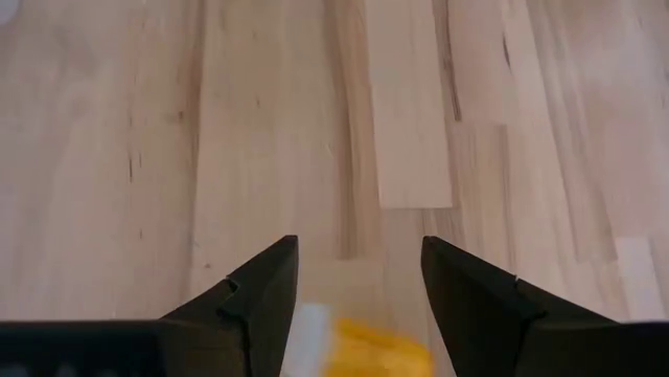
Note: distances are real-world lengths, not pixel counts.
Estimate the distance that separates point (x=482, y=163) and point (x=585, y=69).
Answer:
~10.7 cm
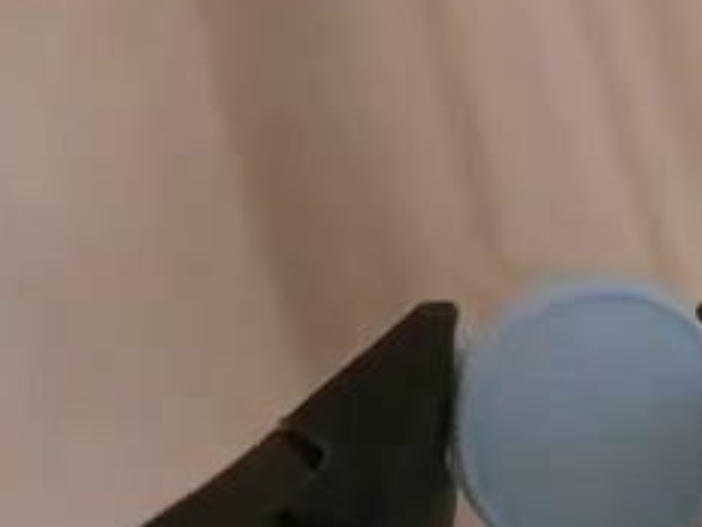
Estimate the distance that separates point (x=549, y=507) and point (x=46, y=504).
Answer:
~15.8 cm
